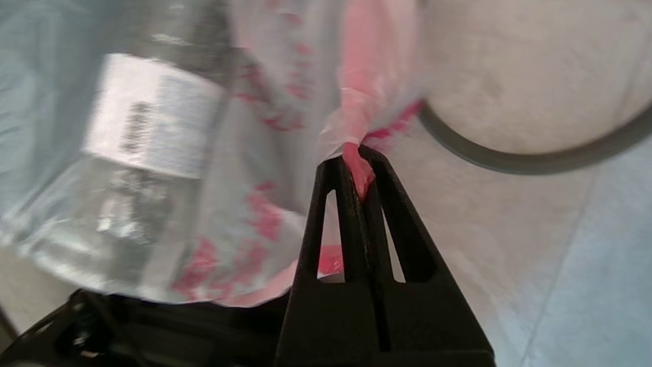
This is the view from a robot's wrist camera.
**Which one is closer up, point (529,218) or point (649,357)?**
point (529,218)

**Which one is closer up, point (443,164) or point (84,360)?**
point (84,360)

**Which one is closer up, point (48,227) or point (463,211)?**
point (48,227)

**How far does point (649,357) sit from point (534,114)? Round it.**
16 inches

**Point (534,114) — depth? Round it.**
16 inches

